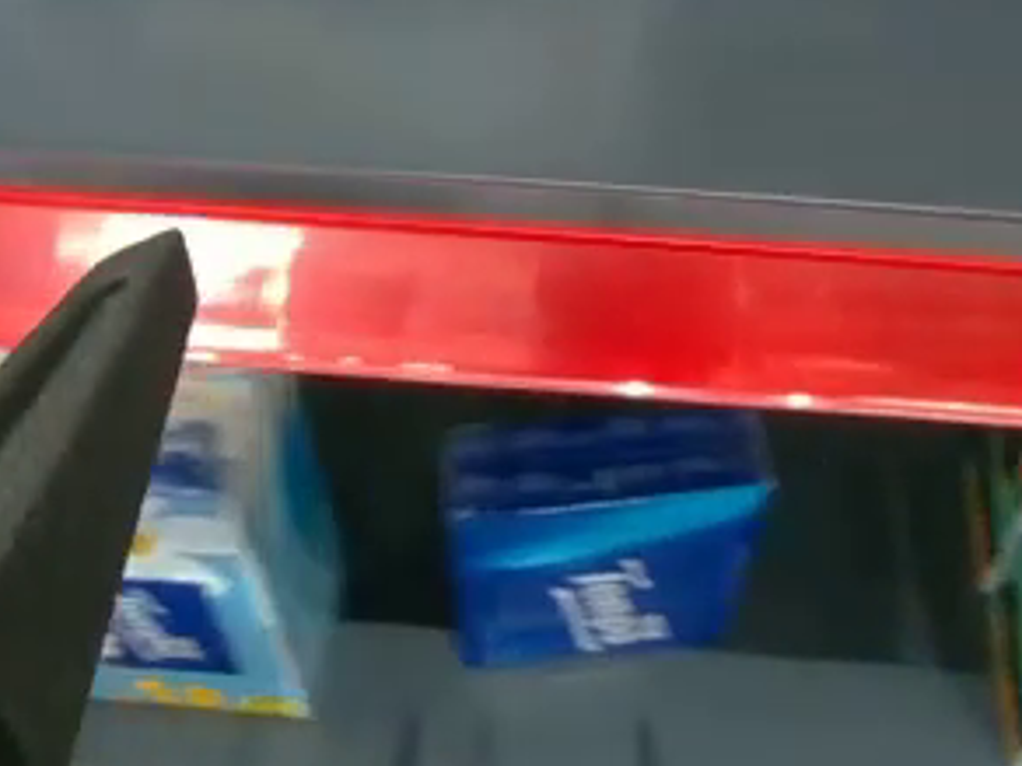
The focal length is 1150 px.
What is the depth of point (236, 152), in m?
0.246
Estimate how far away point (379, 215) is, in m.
0.244
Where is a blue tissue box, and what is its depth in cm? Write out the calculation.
Pixel: (607, 505)
Opposite edges: (453, 549), (753, 525)
Span in the image = √((753 - 453)² + (549 - 525)²) = 301 px
True span ≈ 12.9 cm
Distance from the camera = focal length × true span / span in the image = 1150 × 12.9 / 301 = 49.3 cm
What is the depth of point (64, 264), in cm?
25.0
